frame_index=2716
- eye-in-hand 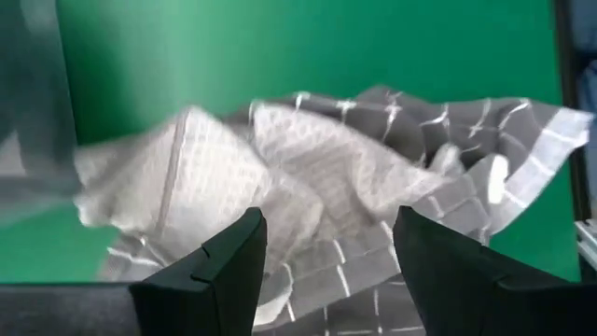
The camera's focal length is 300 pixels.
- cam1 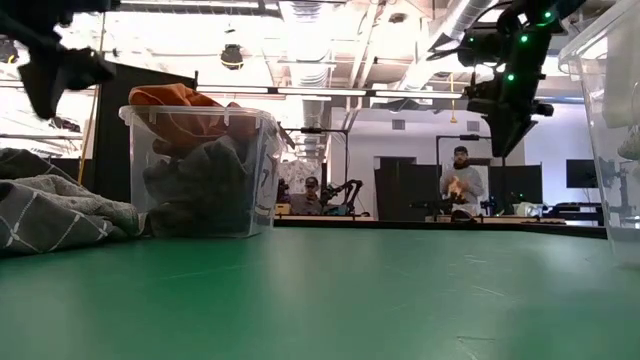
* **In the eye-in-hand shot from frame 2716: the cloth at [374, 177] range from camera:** 18.0 cm.
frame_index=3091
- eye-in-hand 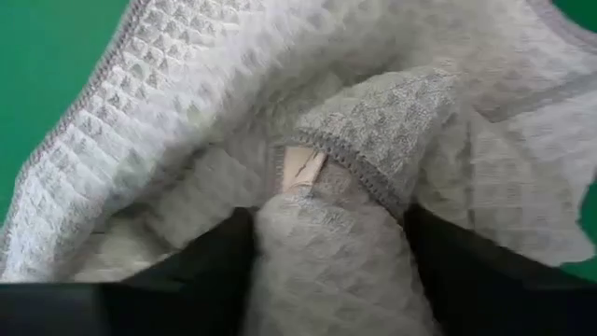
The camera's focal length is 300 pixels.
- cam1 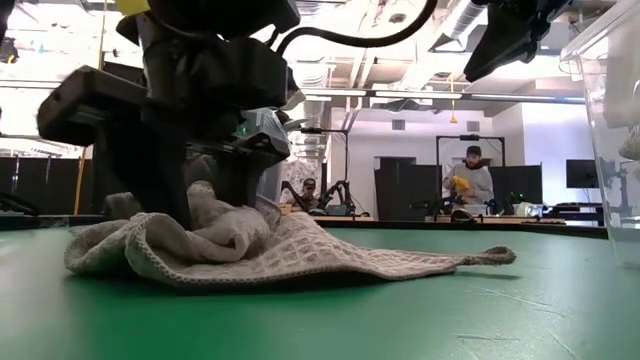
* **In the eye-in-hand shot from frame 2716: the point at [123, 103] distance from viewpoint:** 20.6 cm.
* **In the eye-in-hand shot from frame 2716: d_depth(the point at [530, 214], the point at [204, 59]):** 4.4 cm.
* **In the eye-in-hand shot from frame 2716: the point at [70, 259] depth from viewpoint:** 20.1 cm.
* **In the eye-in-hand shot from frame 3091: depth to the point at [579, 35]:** 10.4 cm.
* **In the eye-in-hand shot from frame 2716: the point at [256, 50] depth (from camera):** 22.3 cm.
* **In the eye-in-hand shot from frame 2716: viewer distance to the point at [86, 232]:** 20.2 cm.
